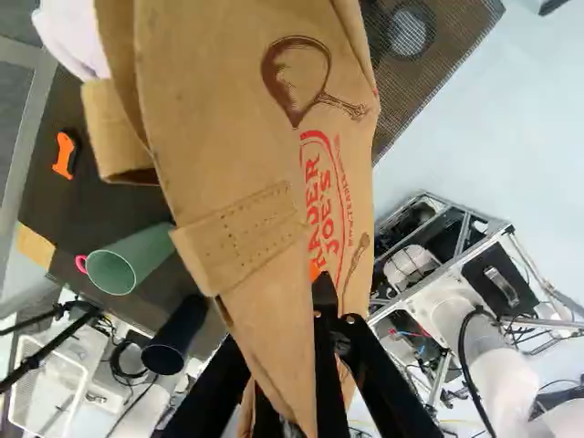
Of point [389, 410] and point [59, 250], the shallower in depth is point [389, 410].
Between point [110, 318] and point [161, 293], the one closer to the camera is point [161, 293].
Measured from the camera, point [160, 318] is 61.4 centimetres away.
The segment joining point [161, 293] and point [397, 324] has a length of 78.8 centimetres.
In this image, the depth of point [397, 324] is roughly 80.5 centimetres.
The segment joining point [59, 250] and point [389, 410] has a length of 80.0 centimetres.
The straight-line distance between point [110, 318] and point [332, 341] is 102.7 centimetres.
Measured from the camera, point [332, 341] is 11.4 centimetres away.
